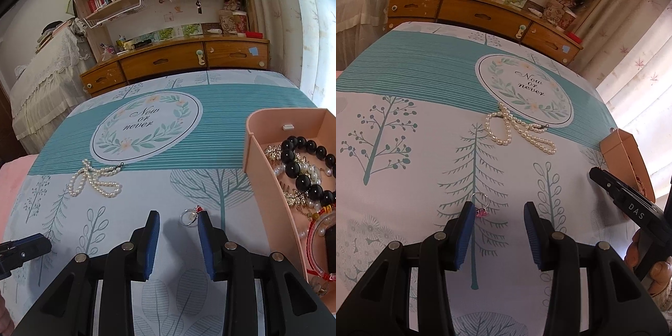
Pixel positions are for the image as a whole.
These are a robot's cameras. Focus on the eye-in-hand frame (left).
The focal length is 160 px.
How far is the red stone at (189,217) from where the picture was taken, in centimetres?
13.2 cm.
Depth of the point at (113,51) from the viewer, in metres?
1.015 m.
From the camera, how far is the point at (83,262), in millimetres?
61 mm.
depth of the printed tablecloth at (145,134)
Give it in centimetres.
22.8 cm.
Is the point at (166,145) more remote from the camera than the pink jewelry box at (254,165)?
Yes.
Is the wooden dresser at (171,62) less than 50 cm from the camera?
No.
